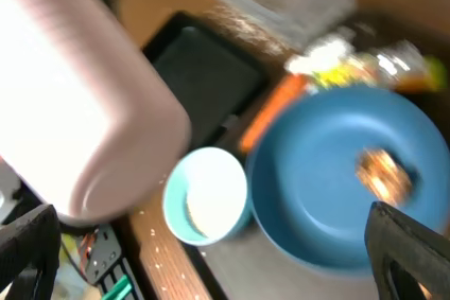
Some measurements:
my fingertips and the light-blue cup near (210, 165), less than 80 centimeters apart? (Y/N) Y
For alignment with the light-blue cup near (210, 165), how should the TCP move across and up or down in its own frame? 0.8 centimeters to the left, 19.3 centimeters down
